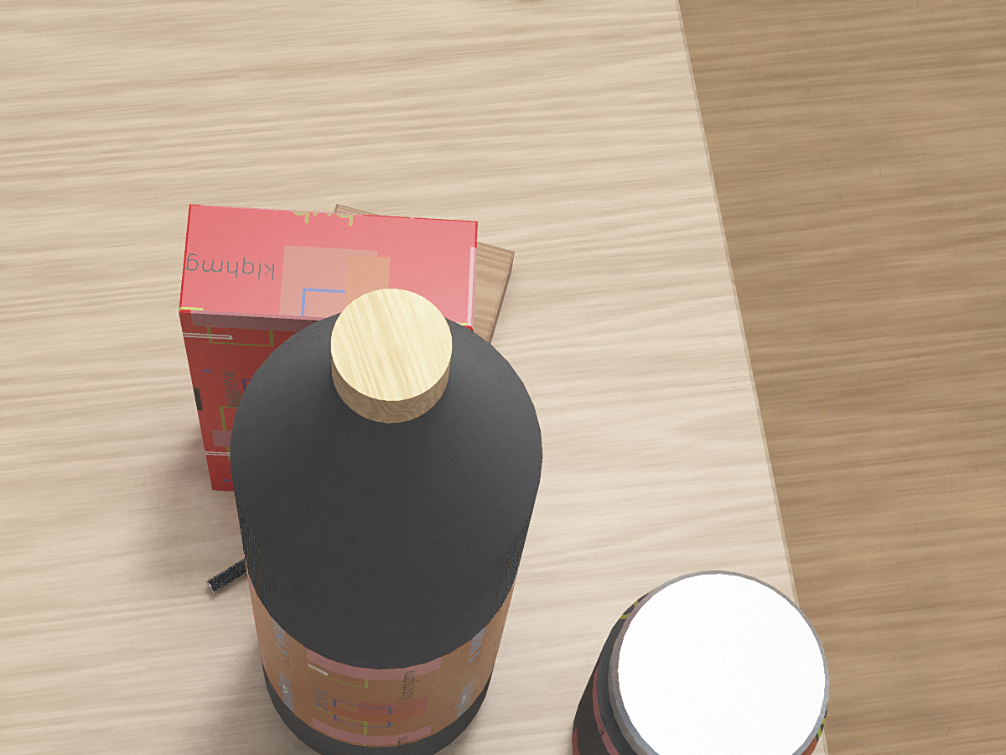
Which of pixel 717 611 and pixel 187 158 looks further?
pixel 187 158

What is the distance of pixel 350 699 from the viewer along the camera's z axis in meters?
0.709

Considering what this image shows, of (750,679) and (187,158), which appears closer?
(750,679)

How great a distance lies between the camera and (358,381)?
534 millimetres

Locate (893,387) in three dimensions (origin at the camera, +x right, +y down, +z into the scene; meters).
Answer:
(0.289, 0.008, 1.609)

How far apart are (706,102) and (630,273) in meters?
0.819

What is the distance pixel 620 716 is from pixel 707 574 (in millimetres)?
57

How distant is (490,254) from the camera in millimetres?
865

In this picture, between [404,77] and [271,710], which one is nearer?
[271,710]

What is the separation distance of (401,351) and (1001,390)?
3.759 feet

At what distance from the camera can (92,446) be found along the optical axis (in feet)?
2.790

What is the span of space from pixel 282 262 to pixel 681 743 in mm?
202

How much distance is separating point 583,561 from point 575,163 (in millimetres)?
173

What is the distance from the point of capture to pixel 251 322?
27.09 inches

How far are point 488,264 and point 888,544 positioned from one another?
77.3cm

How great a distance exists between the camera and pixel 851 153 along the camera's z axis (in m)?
1.678

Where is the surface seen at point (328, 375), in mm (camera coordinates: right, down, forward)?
(-45, -1, 562)

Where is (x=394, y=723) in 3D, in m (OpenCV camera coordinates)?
(-0.037, 0.118, 0.740)

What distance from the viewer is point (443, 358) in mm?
538

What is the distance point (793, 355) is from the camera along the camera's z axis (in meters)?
1.613

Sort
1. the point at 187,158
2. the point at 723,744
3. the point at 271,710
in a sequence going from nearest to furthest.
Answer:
the point at 723,744 → the point at 271,710 → the point at 187,158

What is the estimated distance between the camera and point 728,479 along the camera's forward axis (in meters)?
0.862

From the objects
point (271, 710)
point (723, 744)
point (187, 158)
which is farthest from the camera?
point (187, 158)
